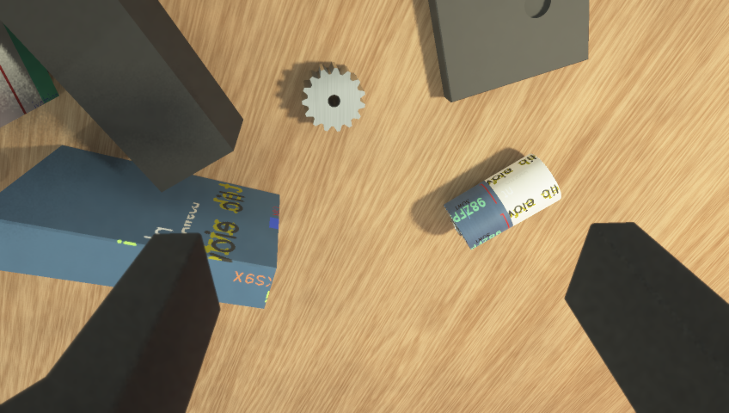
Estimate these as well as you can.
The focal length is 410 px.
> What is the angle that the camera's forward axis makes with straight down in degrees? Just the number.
31
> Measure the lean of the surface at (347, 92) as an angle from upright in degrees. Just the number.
90
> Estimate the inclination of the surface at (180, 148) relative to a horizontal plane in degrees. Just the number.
0
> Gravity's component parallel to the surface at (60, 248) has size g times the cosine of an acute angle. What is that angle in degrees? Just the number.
90
